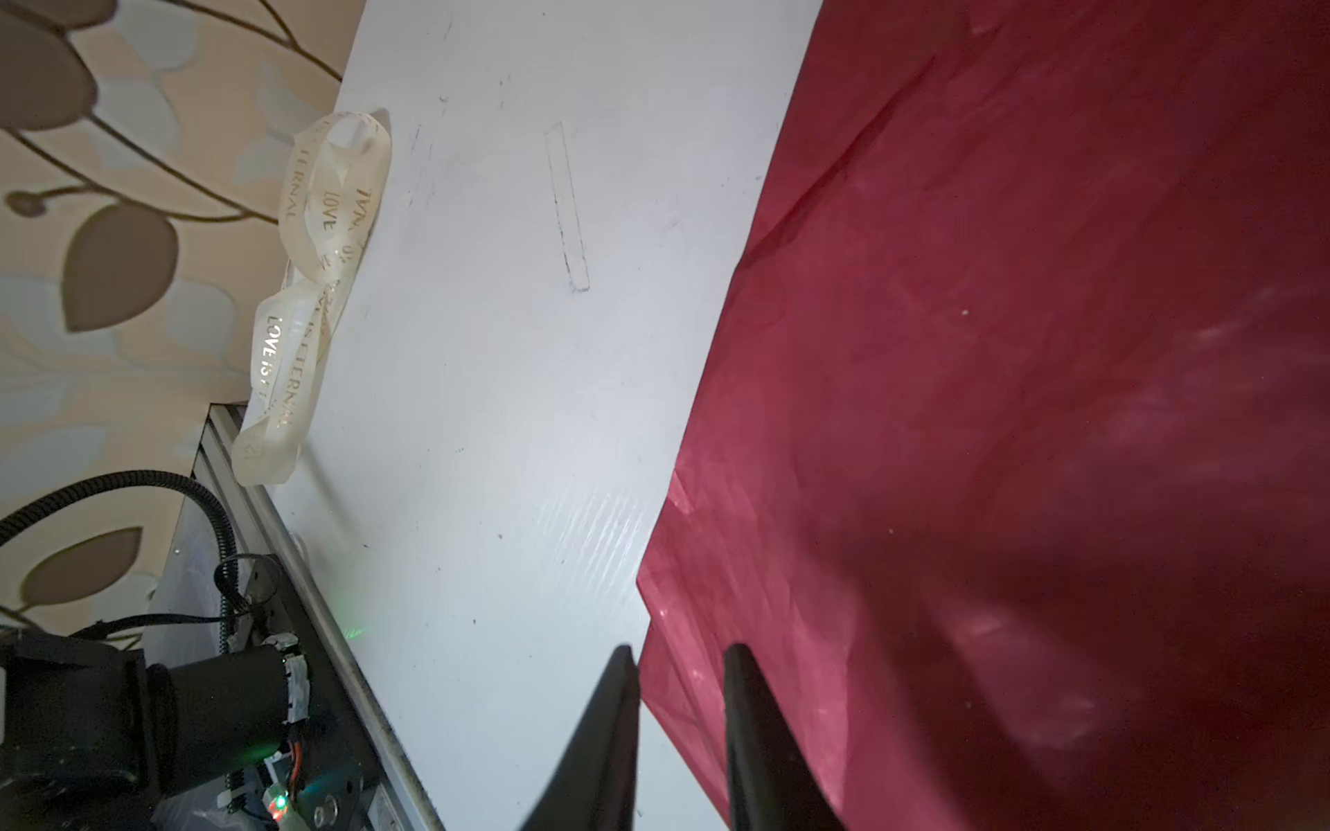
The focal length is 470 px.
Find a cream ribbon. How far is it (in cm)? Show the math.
Location: (324, 237)
Opposite edges: (266, 486), (350, 112)
Size in the image = √((350 − 266)² + (486 − 112)²) = 383 px
Actual size ≈ 27.4 cm
Depth = focal length × actual size ÷ size in the image = 470 × 27.4 ÷ 383 = 33.6 cm
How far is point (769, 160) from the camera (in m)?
0.171
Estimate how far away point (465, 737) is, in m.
0.231
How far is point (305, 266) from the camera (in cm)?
34.5
